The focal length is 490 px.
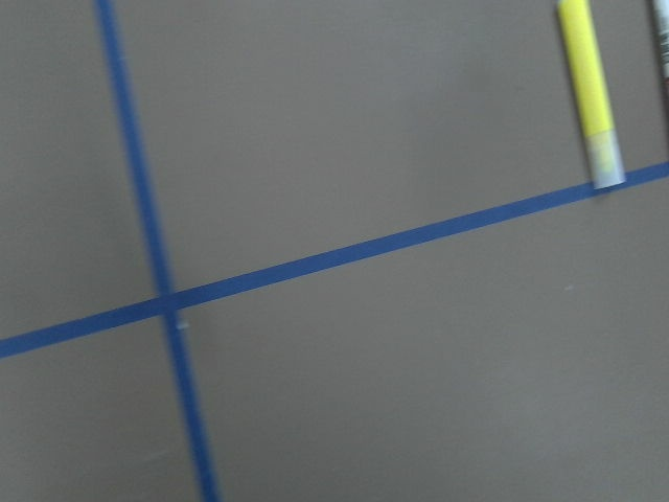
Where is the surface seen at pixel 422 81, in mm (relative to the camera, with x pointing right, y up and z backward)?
(56, 109, -308)

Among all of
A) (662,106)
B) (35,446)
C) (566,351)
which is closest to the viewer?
(35,446)

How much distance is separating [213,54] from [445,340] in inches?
8.86

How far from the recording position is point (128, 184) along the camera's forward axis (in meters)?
0.284

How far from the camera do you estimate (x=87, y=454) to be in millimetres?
274

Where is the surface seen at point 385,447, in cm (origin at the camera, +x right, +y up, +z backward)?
(3.1, -11.7, -29.3)

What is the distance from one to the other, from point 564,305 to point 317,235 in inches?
6.49

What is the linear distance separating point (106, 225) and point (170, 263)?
0.140 feet

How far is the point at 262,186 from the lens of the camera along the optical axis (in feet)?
0.961

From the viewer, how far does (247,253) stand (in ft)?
0.951

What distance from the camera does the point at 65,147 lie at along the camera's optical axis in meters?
0.281

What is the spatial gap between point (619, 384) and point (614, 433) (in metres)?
0.031

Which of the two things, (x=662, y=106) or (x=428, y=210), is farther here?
(x=662, y=106)

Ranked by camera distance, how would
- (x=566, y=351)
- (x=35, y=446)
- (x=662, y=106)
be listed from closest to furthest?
1. (x=35, y=446)
2. (x=566, y=351)
3. (x=662, y=106)

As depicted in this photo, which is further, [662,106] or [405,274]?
[662,106]

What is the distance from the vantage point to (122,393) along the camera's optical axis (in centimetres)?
27.8

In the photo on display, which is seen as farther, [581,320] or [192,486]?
[581,320]

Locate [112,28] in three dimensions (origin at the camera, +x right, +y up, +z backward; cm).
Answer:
(-13.2, 13.3, -28.8)

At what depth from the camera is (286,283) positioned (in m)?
0.292

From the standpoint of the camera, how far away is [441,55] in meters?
0.310

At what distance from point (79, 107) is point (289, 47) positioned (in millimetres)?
129

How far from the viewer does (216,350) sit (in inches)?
11.22

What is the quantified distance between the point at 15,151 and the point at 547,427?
36.1cm
